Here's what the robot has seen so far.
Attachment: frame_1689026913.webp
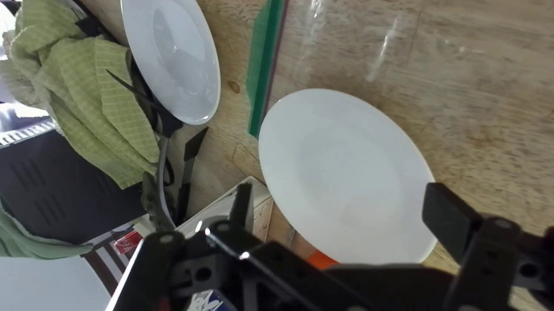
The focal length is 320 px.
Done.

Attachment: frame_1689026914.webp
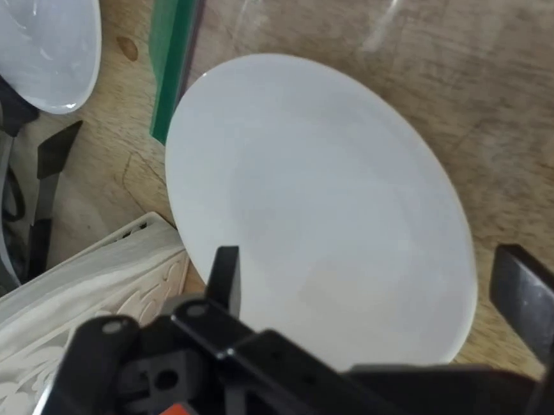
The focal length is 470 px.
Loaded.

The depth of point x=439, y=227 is 17.3cm.
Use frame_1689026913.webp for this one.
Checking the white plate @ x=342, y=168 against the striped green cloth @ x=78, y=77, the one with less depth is the white plate.
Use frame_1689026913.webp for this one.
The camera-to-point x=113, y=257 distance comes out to 247.2cm.
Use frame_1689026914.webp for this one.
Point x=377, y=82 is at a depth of 17.8cm.
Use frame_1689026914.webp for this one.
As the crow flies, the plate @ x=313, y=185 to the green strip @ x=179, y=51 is 9.8cm.
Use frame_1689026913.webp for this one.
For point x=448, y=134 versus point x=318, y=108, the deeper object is point x=318, y=108.
